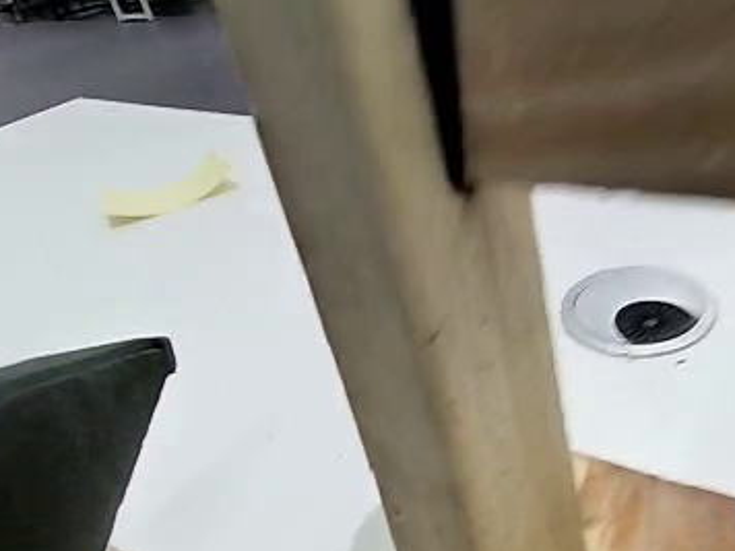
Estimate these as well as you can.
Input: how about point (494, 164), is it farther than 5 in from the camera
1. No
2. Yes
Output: 1. No
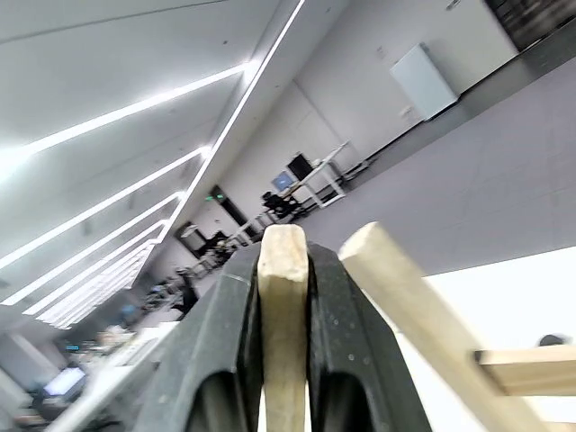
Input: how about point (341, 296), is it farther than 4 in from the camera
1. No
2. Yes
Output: 1. No
